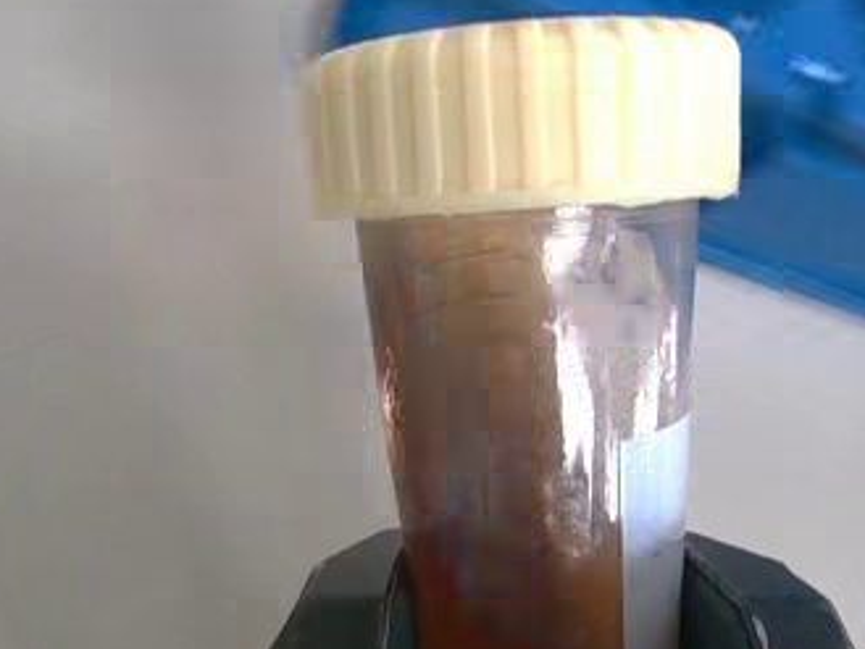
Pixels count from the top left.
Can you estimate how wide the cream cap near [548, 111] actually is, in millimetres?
12 millimetres
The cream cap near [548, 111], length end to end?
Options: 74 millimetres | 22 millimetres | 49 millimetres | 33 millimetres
33 millimetres
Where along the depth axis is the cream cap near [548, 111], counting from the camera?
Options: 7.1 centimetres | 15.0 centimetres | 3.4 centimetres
7.1 centimetres
